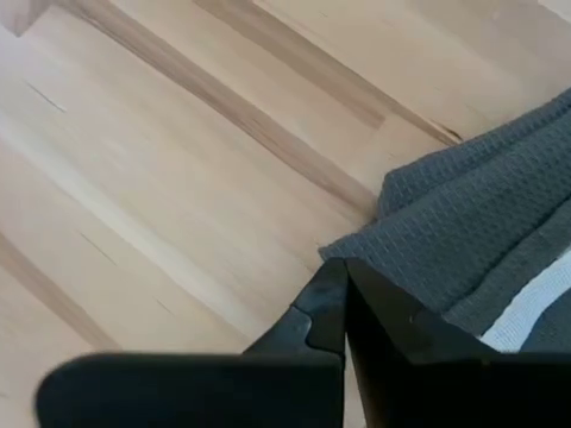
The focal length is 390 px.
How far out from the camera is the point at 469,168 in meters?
0.154

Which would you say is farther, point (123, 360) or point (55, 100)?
point (55, 100)

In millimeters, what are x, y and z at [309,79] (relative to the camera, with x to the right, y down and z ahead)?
(12, -67, 190)

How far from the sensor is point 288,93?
0.620 feet

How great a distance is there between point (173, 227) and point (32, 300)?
0.070 m

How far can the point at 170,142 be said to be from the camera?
18.9 centimetres

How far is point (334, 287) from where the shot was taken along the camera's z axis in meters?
0.082

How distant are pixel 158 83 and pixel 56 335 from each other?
0.127 metres

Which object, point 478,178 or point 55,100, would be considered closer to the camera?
point 478,178

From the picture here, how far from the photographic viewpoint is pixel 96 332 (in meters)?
0.175

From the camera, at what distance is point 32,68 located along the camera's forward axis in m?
0.200

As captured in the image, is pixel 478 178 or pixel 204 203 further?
pixel 204 203

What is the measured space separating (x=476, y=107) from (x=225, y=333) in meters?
0.159

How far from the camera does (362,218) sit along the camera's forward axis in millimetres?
176

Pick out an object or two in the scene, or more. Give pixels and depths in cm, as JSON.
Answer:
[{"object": "dark grey towel", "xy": [524, 238], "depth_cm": 14.5}]

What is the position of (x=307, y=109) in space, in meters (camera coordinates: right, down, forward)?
(0.011, -0.051, 0.187)

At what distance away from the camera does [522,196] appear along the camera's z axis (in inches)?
5.68

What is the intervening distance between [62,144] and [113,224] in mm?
49
